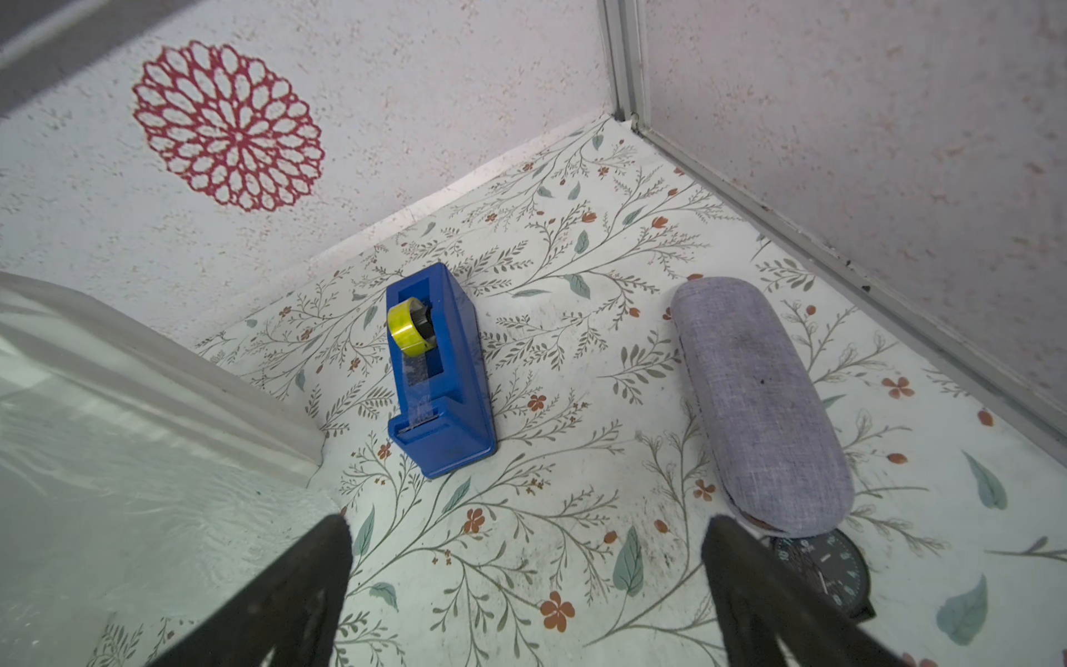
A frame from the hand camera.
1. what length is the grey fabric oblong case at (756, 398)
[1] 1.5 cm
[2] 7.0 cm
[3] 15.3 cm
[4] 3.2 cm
[3] 15.3 cm
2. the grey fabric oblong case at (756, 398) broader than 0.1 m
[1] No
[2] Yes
[1] No
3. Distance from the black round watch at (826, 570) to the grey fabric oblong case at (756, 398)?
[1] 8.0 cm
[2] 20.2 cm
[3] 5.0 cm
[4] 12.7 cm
[1] 8.0 cm
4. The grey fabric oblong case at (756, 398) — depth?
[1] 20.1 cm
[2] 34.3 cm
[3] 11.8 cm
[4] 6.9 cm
[1] 20.1 cm
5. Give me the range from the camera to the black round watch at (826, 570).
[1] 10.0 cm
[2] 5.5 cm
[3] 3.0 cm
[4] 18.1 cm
[4] 18.1 cm
